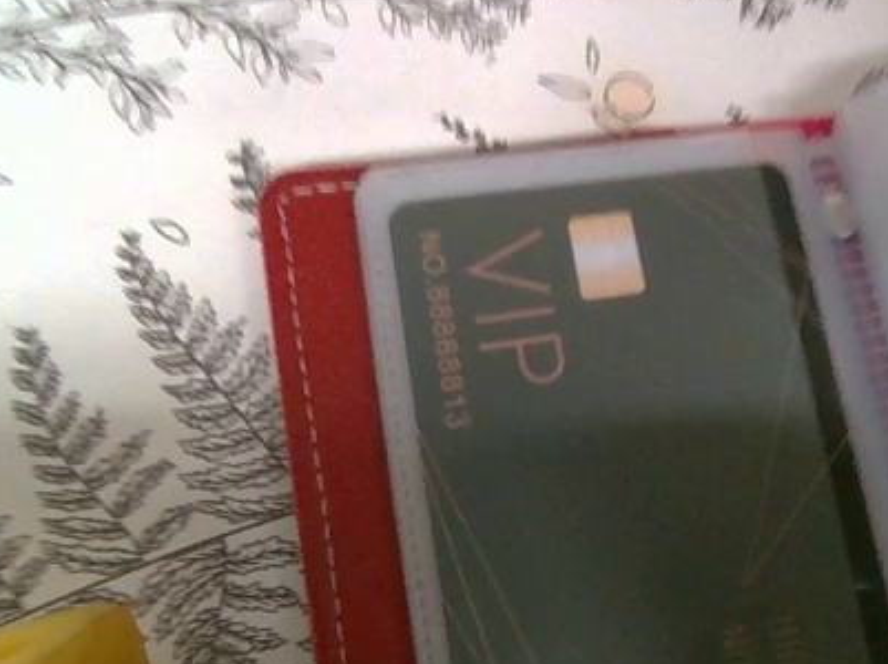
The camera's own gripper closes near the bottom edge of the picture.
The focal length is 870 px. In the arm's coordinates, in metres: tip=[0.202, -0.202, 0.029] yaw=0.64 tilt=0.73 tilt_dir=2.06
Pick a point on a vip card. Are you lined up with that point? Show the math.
Vip card: at (658, 523)
Spot straight below the gripper: (562, 634)
Offset right in the picture ≈ 0.012 m
Offset up in the picture ≈ 0.014 m
Picture right, in the arm's axes = (cos(yaw), sin(yaw)) = (cos(0.64), sin(0.64)) = (0.802, 0.597)
Picture up, in the arm's axes = (-sin(yaw), cos(yaw)) = (-0.597, 0.802)
Move = offset right × picture right + offset up × picture up = 0.012 × (0.802, 0.597) + 0.014 × (-0.597, 0.802) = (0.001, 0.018) m
Target = tip + move = (0.202, -0.202) + (0.001, 0.018) = (0.203, -0.184) m
Distance to move = √(0.001² + 0.018²) = 0.018 m
Lined up (within 0.02 m)? 0.018 < 0.02, so yes
